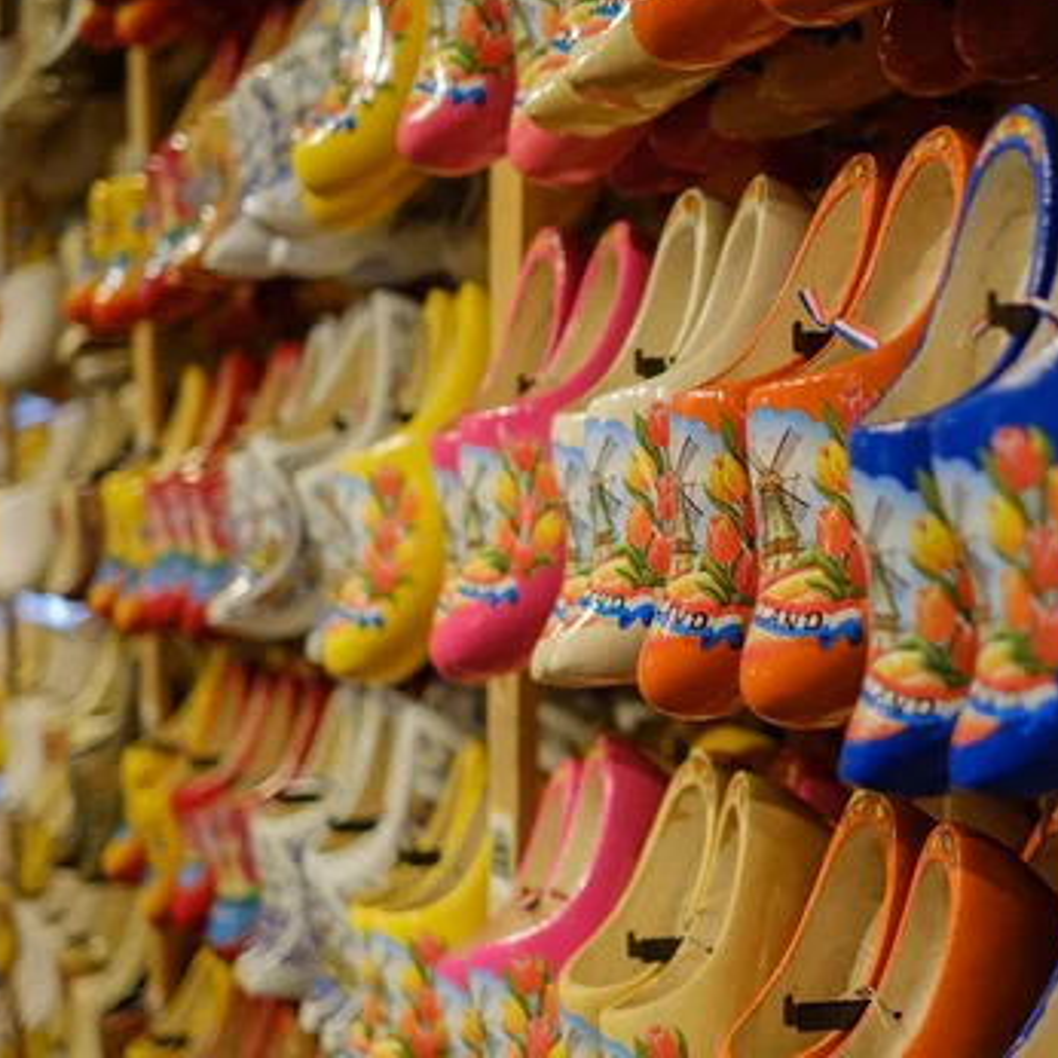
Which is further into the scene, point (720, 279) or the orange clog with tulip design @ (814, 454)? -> point (720, 279)
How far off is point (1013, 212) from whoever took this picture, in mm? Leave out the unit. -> 1430
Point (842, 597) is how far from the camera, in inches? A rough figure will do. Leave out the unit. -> 57
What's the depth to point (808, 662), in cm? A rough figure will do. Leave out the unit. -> 143
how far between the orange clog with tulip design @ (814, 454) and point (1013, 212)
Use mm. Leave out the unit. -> 128
